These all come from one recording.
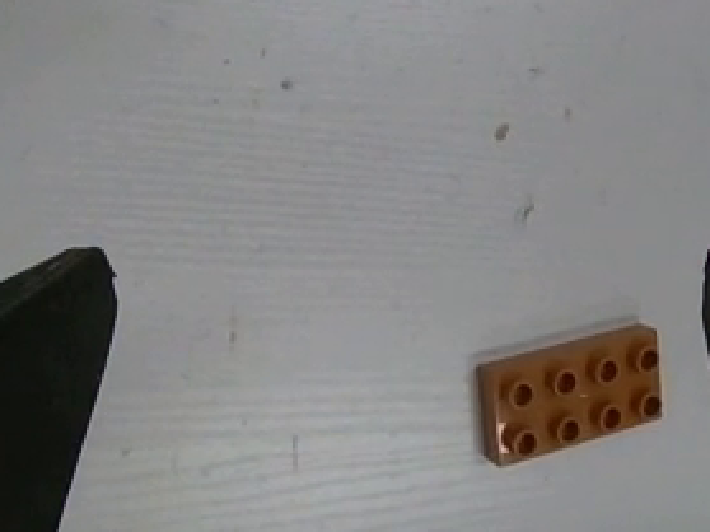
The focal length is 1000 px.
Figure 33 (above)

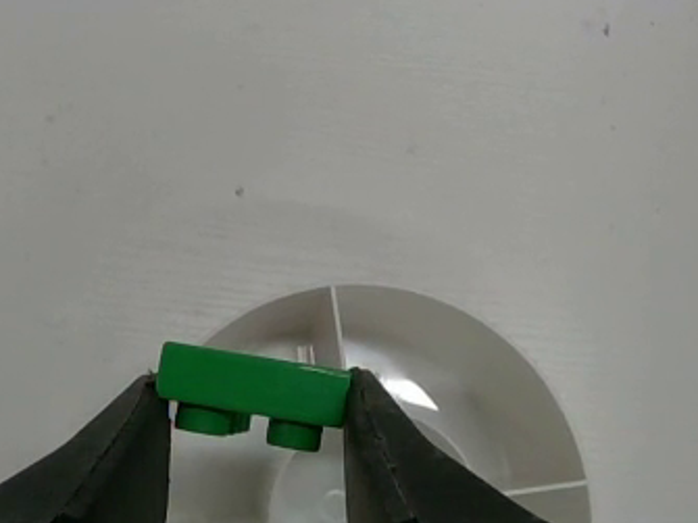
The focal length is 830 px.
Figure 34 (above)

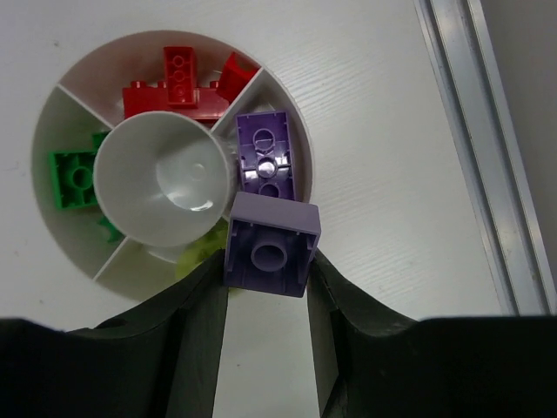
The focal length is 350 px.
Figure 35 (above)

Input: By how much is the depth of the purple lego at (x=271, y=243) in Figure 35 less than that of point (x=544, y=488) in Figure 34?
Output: 134 mm.
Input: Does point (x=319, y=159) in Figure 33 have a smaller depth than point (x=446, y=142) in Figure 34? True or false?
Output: True.
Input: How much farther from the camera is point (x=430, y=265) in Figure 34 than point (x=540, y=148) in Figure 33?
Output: 68 mm.
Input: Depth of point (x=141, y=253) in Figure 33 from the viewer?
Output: 273 mm.
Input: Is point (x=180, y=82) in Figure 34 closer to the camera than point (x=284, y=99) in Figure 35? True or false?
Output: False.
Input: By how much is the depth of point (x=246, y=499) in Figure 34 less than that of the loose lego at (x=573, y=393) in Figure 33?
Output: 62 mm.
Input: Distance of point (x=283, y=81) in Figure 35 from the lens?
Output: 266 mm.
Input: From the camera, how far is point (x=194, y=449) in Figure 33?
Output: 288 mm.
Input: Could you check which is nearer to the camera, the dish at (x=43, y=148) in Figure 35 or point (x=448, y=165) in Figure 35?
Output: The dish at (x=43, y=148) in Figure 35.
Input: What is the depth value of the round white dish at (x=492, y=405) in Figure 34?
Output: 282 mm.
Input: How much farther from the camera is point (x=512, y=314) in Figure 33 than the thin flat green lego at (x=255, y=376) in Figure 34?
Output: 182 mm.
